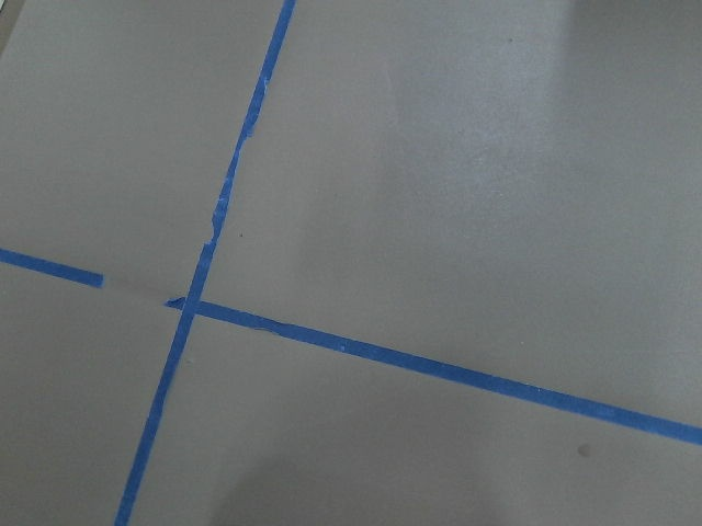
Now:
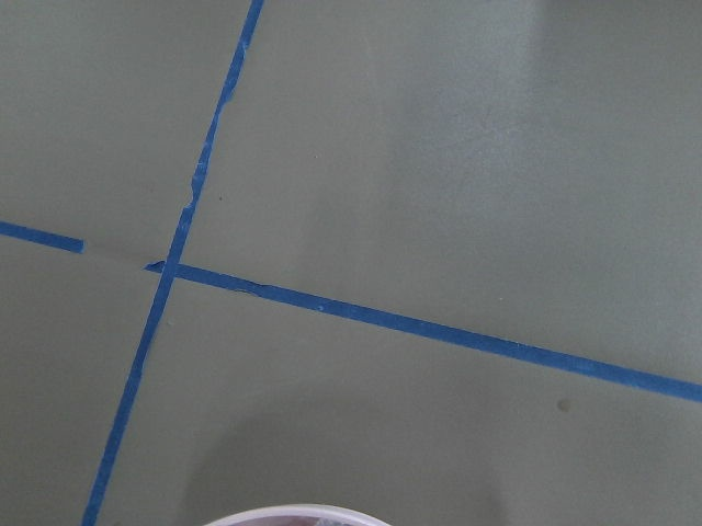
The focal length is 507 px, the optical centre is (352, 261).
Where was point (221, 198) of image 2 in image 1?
[241, 235]
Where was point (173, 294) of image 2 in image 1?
[194, 331]
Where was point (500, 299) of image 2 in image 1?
[521, 343]
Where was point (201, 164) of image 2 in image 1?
[221, 200]
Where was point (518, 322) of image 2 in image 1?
[539, 367]
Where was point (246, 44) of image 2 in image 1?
[267, 79]
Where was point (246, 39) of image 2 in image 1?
[267, 74]
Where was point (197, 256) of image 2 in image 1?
[218, 293]
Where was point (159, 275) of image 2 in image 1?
[180, 312]
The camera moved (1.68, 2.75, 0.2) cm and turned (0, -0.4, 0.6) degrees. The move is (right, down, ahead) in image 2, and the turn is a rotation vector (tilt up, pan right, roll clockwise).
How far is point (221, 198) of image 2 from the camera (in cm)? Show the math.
Same point in image 1: (241, 235)
Lens distortion: small
Corrected for the turn = (241, 235) rotated by (0, 0.4, -0.6) degrees = (244, 236)
Parallax in y = 236 - 198 = 38 px
Pixels from centre = 236 - 261 = -25 px
Depth = (focal length · move down - pixels from centre · move ahead) / parallax = (507 · 2.75 - (-25) · 0.2) / 38 = (1394.25 - (-5)) / 38 = 1399.25 / 38 = 36.8 cm
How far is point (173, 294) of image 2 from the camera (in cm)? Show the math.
Same point in image 1: (194, 331)
Lens distortion: small
Corrected for the turn = (194, 331) rotated by (0, 0.4, -0.6) degrees = (199, 332)
Parallax in y = 332 - 294 = 38 px
Pixels from centre = 332 - 261 = 71 px
Depth = (focal length · move down - pixels from centre · move ahead) / parallax = (507 · 2.75 - 71 · 0.2) / 38 = (1394.25 - 14.2) / 38 = 1380.05 / 38 = 36.3 cm
